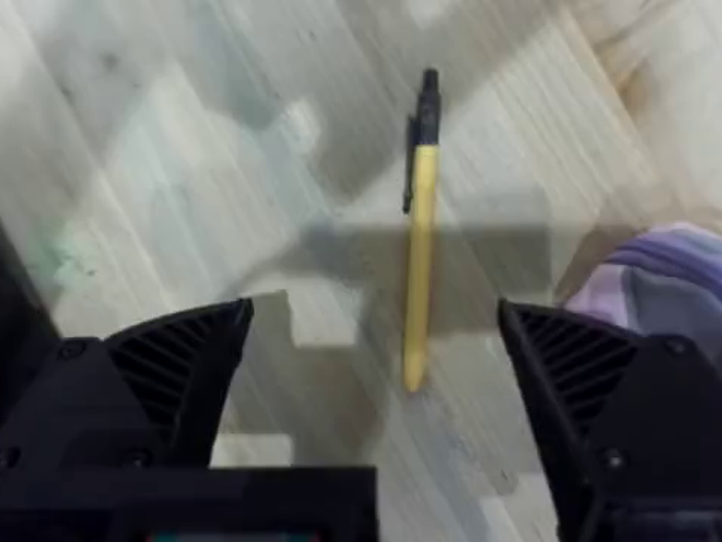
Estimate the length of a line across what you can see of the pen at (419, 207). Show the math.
Real span: about 14.9 cm
Opposite edges: (409, 390), (427, 69)
Span in pixels = sqrt((427 - 409)^2 + (390 - 69)^2) = 322 px
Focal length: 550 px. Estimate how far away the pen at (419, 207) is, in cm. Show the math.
Distance from the camera = focal length * real span / span in pixels = 550 * 14.9 / 322 = 25.5 cm
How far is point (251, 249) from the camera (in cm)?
26.4
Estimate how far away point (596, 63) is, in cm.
25.1
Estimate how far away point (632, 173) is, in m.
0.252
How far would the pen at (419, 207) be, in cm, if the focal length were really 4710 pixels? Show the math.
Distance from the camera = focal length * real span / span in pixels = 4710 * 14.9 / 322 = 217.9 cm
